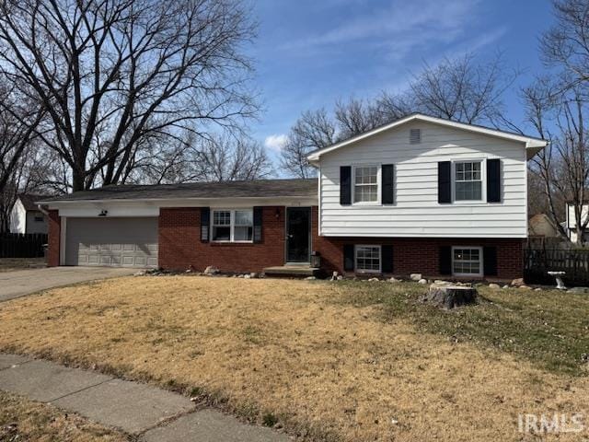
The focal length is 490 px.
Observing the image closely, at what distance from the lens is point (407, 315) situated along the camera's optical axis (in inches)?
320

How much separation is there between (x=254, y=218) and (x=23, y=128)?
63.6ft

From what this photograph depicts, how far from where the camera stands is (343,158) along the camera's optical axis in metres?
15.7

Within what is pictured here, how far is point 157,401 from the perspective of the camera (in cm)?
530

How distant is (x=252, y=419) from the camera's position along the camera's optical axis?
4.75 m

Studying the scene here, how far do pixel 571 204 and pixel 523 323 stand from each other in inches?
1736

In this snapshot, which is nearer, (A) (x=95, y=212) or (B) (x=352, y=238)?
(B) (x=352, y=238)

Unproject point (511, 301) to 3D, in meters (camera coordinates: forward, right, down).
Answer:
(9.41, 4.20, 1.56)

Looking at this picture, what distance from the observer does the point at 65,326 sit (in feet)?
28.1

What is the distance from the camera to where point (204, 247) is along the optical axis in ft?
59.8

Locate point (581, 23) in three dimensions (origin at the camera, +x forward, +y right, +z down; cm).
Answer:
(2194, 1294, -891)

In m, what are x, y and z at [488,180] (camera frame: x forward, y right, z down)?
(14.07, 5.61, -1.19)

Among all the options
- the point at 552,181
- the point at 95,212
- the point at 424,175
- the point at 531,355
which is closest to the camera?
the point at 531,355

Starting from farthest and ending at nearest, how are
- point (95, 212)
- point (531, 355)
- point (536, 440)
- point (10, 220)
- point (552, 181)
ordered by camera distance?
point (10, 220) > point (552, 181) > point (95, 212) > point (531, 355) > point (536, 440)

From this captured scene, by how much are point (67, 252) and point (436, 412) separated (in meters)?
19.8

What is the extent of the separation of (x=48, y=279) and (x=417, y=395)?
47.4 feet

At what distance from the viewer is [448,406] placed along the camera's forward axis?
4.73 m

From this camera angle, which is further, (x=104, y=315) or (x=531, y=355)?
(x=104, y=315)

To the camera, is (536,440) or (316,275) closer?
(536,440)

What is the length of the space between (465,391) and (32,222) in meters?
55.0

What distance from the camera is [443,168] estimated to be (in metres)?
14.6

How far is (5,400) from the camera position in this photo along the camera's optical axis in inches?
212

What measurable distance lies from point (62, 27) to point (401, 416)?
30397mm
